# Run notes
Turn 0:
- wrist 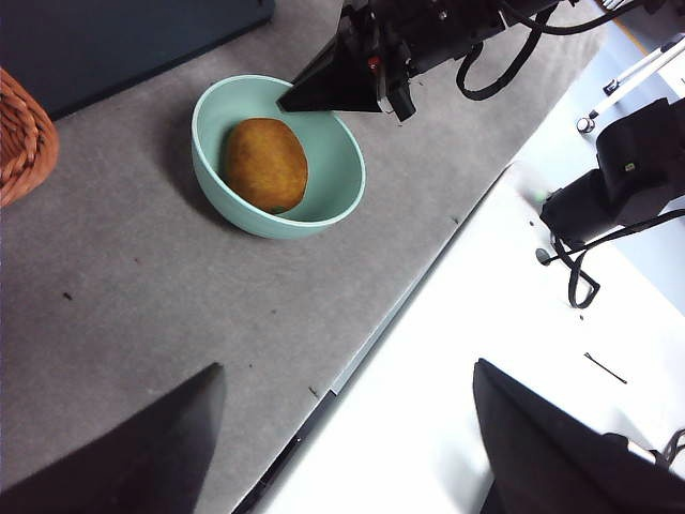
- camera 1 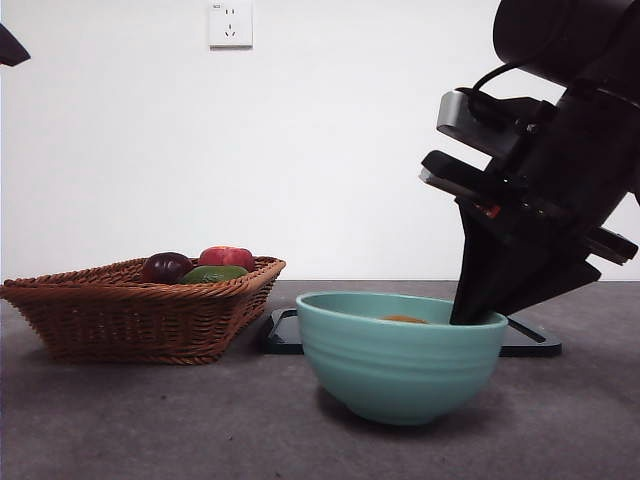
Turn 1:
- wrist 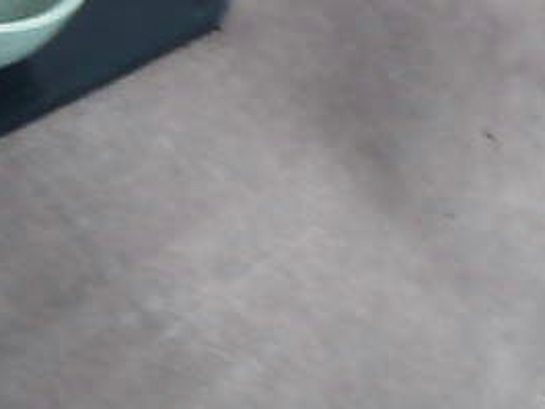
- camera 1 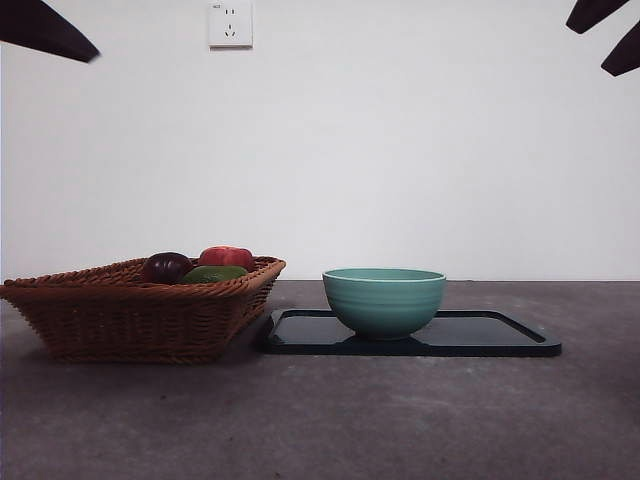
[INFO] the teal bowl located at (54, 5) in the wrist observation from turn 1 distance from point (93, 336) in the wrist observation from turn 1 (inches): 5.2
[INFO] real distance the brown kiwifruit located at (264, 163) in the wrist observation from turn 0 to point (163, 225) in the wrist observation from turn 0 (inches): 3.1
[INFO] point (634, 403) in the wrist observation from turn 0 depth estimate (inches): 18.6
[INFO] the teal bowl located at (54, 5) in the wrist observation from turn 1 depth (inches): 15.2
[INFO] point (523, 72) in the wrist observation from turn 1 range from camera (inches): 23.1
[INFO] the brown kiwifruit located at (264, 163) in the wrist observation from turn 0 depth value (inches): 12.5
